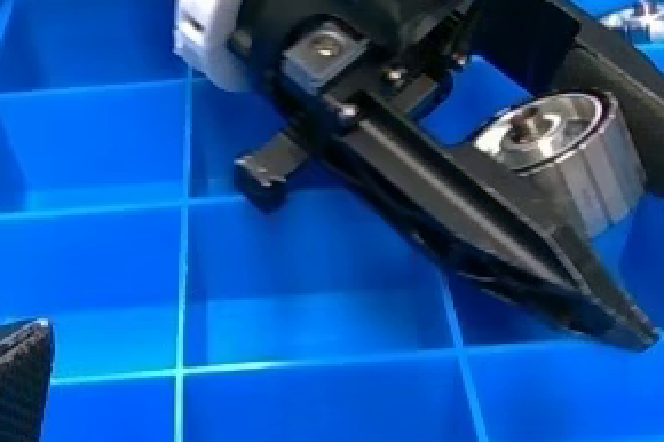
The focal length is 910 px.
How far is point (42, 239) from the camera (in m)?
0.209
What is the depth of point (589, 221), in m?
0.175
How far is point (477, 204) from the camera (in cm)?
16.8
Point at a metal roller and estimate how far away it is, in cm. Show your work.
Position in the image: (568, 138)
Endpoints: (521, 106), (641, 198)
Apparent size = √((641 - 521)² + (198 - 106)²) = 151 px
Actual size ≈ 3.0 cm
Depth = focal length · actual size / apparent size = 910 · 3.0 / 151 = 18.1 cm
